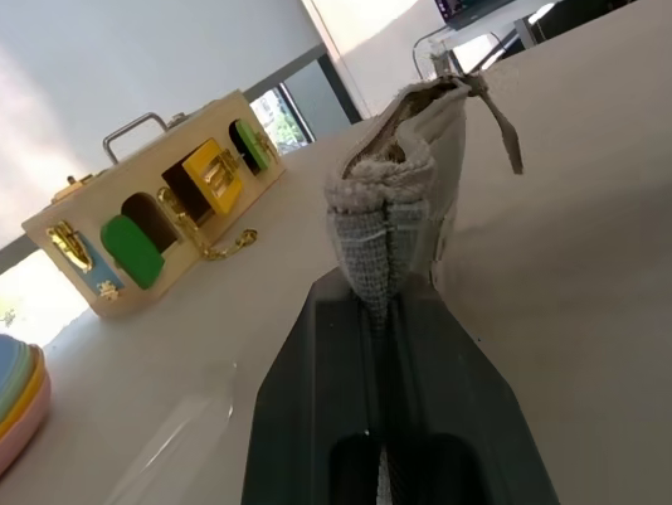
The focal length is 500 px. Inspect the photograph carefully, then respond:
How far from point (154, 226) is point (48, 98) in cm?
48.7

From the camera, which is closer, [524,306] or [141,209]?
[524,306]

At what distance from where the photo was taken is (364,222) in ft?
0.240

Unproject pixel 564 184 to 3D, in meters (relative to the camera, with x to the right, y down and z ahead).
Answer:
(0.126, -0.038, 0.278)

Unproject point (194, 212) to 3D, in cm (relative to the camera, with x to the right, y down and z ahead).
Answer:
(-16.2, -4.6, 56.4)

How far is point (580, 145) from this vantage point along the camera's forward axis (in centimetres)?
30.8

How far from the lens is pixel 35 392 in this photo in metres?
0.348

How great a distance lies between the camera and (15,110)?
78.2 cm

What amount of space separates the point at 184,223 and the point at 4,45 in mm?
553

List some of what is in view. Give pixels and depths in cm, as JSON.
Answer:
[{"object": "pouch", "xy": [399, 192], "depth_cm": 7.3}]

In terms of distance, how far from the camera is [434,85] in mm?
127

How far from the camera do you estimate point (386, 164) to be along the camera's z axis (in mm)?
78

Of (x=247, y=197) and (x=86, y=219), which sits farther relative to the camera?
(x=247, y=197)

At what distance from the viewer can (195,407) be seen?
0.928ft

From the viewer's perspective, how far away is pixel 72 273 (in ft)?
1.736

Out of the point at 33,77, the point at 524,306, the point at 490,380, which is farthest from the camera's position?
the point at 33,77
